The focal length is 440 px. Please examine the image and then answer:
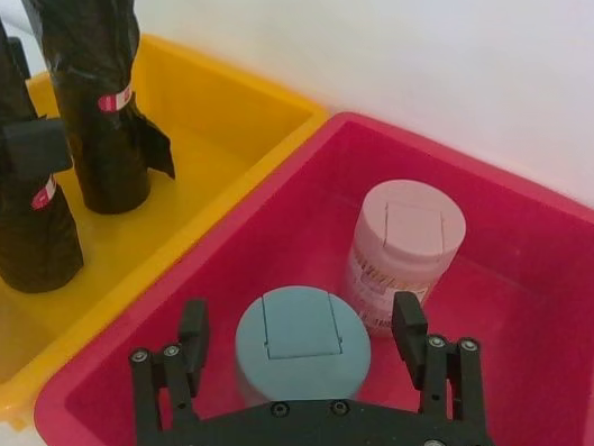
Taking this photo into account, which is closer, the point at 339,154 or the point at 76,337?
the point at 76,337

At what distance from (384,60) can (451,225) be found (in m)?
0.121

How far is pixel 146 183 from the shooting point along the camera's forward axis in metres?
0.302

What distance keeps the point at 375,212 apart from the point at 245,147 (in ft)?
0.517

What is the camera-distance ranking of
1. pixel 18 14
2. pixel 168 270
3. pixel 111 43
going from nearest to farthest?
pixel 168 270
pixel 111 43
pixel 18 14

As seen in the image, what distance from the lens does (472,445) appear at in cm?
10.1

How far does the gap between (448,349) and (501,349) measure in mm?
128

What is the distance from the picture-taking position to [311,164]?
26.2cm

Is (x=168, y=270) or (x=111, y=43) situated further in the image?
(x=111, y=43)

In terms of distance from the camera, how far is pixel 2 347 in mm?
228

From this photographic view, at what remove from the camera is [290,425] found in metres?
0.106

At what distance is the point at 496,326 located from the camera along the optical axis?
26.9 cm

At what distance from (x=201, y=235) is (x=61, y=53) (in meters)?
0.114

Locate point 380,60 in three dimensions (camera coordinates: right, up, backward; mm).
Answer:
(52, 102, -274)

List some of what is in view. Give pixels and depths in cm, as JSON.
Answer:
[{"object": "pink jar", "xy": [407, 238], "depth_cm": 20.2}, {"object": "blue-grey jar", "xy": [302, 347], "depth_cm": 15.8}, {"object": "red bin", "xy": [505, 415], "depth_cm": 23.0}]

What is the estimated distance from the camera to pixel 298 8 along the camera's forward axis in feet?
0.926

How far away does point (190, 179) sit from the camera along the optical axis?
1.075ft

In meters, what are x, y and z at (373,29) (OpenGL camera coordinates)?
(0.046, 0.117, -0.265)
